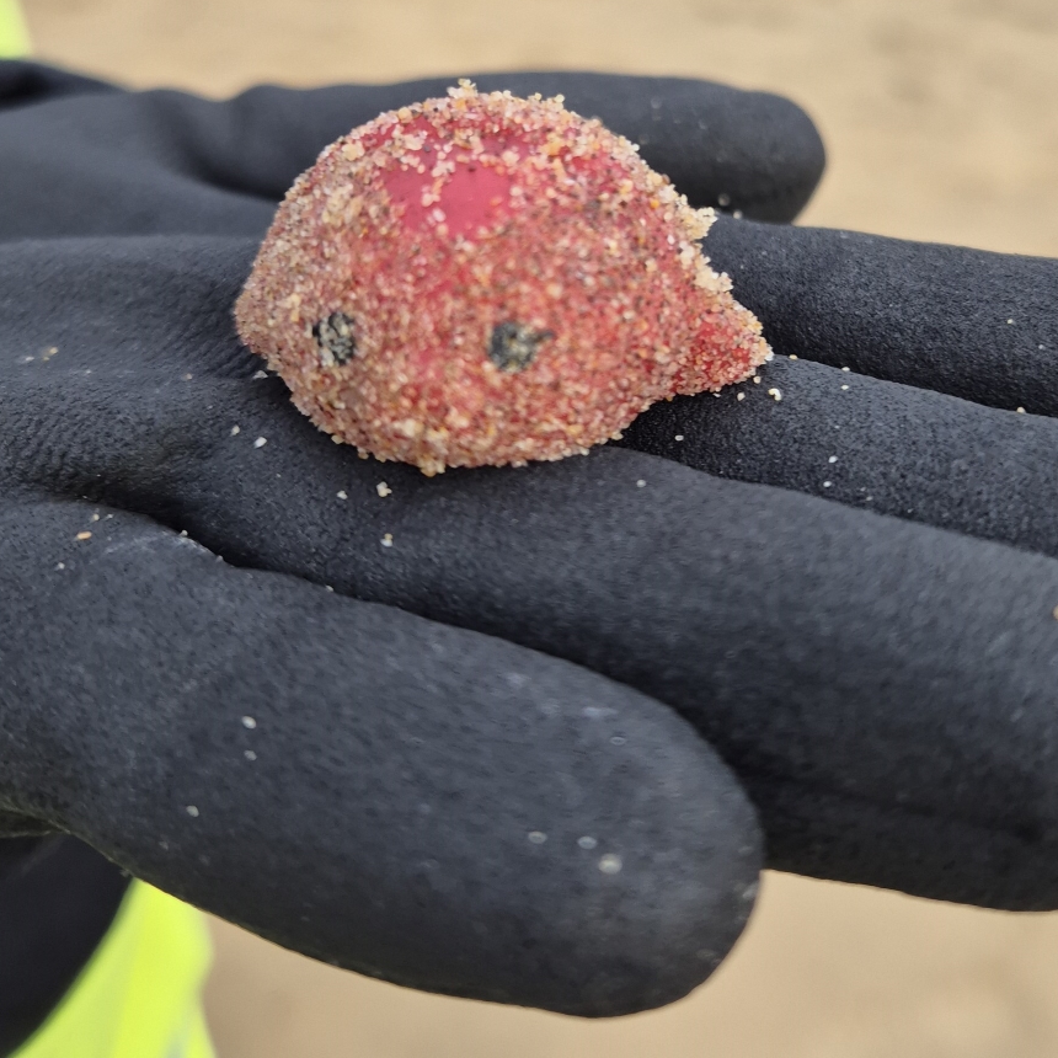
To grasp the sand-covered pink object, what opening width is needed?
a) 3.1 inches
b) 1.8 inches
b
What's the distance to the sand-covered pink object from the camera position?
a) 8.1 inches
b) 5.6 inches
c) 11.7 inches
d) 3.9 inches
b
